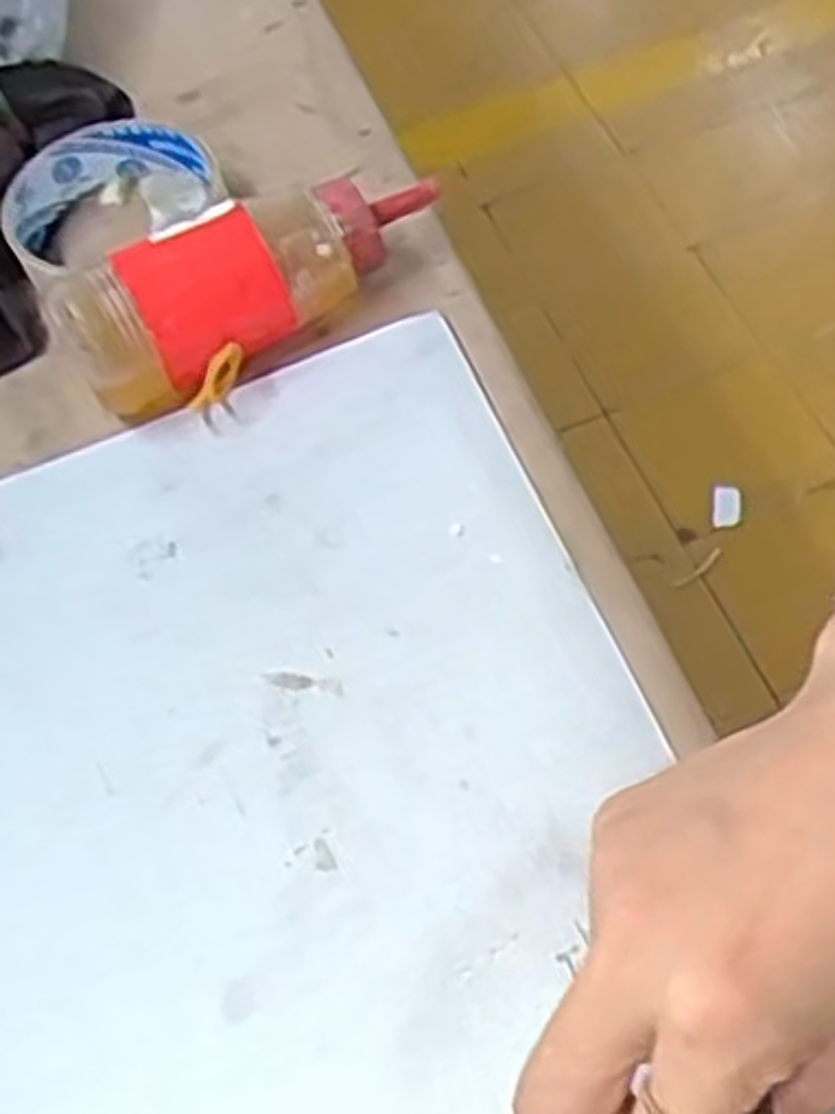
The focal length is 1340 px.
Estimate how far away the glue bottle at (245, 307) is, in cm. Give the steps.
Opposite edges: (84, 368), (428, 180)
Actual span ≈ 13.7 cm
Apparent span = √((428 - 84)² + (368 - 180)²) = 392 px
Distance = focal length · actual span / apparent span = 1340 · 13.7 / 392 = 46.8 cm
